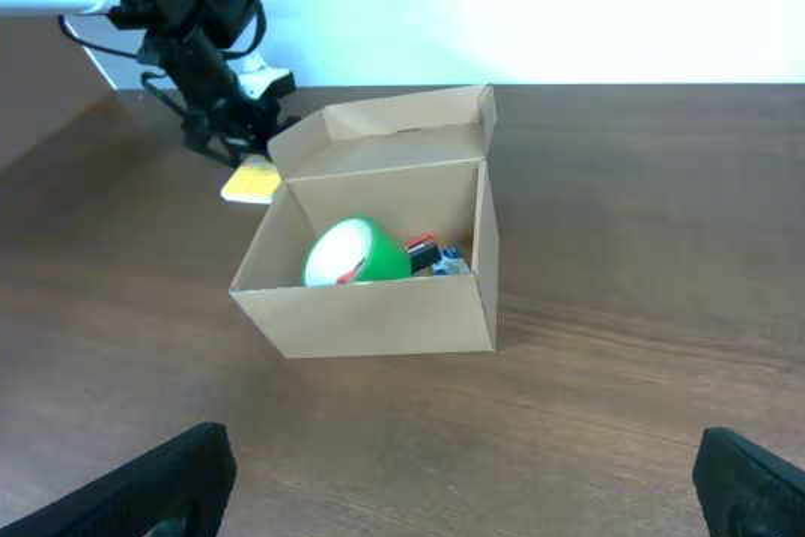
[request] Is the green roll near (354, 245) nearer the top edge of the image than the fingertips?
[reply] yes
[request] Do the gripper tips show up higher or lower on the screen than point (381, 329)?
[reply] lower
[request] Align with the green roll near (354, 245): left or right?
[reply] left
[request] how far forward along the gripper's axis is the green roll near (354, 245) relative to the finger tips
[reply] 317 millimeters
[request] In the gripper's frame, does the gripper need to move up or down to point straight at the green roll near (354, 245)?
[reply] down
